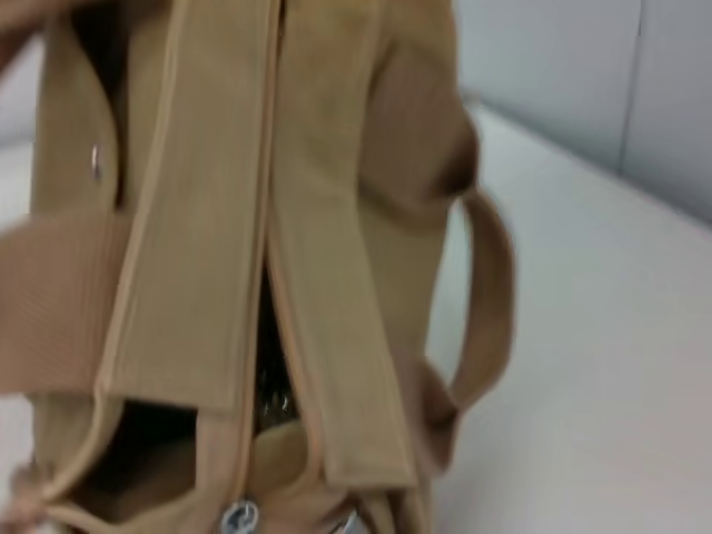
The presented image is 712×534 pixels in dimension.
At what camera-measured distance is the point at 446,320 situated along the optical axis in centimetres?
51.6

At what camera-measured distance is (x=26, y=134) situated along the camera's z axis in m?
0.785
